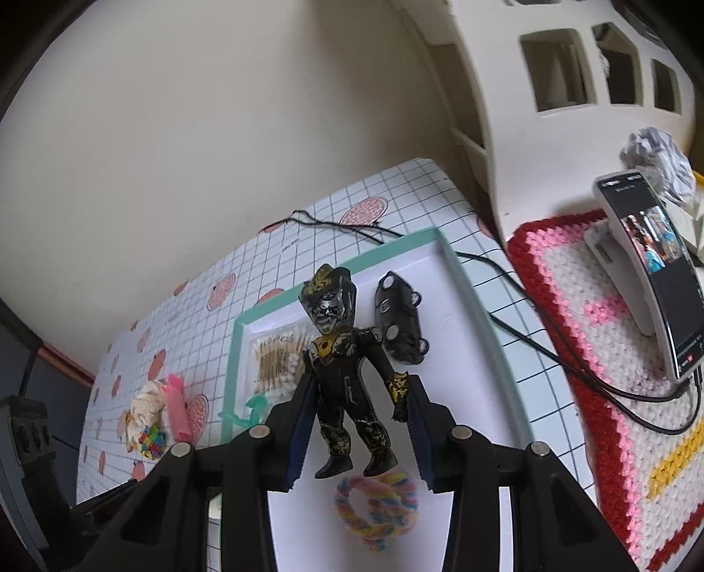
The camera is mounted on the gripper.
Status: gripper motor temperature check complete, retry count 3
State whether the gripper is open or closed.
Partly open, around a toy figure
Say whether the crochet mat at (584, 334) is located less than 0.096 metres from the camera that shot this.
No
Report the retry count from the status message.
The retry count is 3.
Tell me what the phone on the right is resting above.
The phone is above a crocheted mat with red, pink and white yarn.
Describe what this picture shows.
A black gripper holds a black and gold action figure over a white tray with a green rim, which contains a dark toy car and a colourful twisted loop, with a phone and a crocheted mat off to the right.
